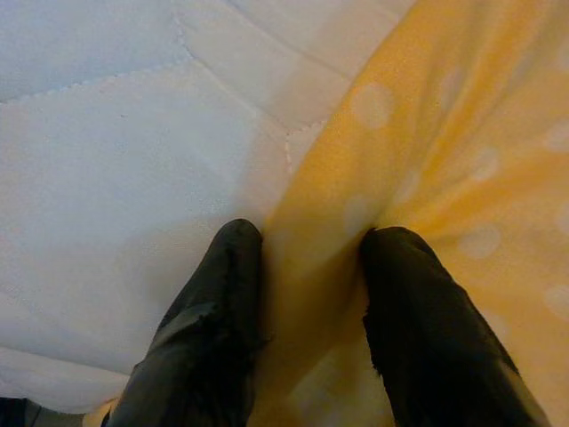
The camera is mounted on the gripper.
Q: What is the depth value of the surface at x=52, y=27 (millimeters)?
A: around 91 mm
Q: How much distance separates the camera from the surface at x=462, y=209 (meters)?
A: around 0.100 m
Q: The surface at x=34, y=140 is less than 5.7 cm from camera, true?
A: no
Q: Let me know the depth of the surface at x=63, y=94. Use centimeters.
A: around 9.4 cm
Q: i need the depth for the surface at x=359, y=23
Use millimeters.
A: around 97 mm
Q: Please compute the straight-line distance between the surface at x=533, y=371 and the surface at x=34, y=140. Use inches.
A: around 5.9 in
